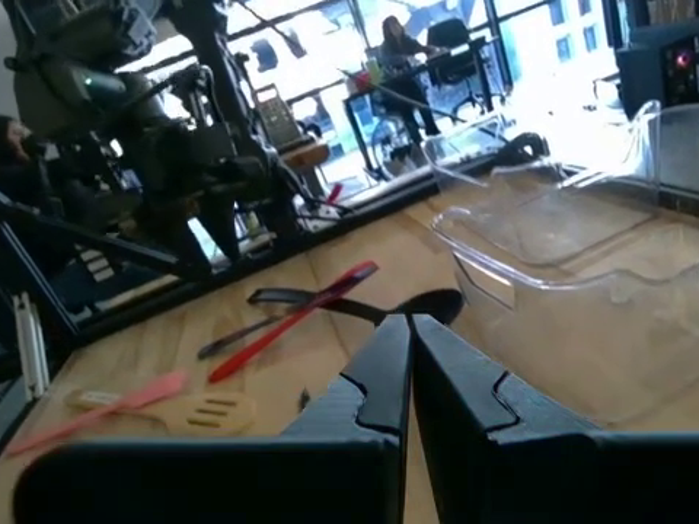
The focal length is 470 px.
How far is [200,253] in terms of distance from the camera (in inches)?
18.21

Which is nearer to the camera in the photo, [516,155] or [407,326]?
[407,326]

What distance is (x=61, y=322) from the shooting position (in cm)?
69.6

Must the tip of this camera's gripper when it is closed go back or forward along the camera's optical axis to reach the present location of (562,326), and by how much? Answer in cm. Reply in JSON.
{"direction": "forward", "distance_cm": 16.3}

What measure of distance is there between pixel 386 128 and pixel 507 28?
1497 mm

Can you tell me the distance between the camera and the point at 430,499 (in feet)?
0.887

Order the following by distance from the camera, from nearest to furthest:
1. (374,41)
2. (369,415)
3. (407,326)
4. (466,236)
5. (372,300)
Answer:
1. (369,415)
2. (407,326)
3. (372,300)
4. (466,236)
5. (374,41)

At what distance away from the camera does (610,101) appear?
11.745 ft

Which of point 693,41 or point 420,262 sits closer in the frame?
point 420,262

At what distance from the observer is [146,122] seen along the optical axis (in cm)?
44.9

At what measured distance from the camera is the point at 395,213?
74.0 cm

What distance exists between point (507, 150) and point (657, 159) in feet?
0.948

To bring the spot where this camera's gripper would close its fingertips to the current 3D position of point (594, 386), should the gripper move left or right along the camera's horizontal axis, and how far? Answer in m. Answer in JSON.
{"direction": "right", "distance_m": 0.141}

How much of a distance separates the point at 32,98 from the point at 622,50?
370.9 cm

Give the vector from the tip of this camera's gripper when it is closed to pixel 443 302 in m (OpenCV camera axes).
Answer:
(0.073, 0.020, 0.334)

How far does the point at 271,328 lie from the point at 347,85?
3.594 m

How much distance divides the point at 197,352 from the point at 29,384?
0.809ft

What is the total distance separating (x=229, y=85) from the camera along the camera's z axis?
2.148 feet

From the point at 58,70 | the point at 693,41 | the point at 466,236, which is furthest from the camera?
the point at 693,41

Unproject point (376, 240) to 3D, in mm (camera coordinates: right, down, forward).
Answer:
(39, -30, 669)

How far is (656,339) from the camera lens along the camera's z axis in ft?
1.017

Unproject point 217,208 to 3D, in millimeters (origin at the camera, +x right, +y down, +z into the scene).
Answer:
(-132, -54, 483)

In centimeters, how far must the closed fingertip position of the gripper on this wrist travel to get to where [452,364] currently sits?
3.0

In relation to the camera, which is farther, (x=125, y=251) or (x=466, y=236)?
(x=125, y=251)

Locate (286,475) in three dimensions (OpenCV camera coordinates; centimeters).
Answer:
(-0.4, 1.5, 3.4)

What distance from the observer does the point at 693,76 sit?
9.656ft

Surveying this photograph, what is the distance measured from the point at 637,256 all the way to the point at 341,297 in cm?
28.5
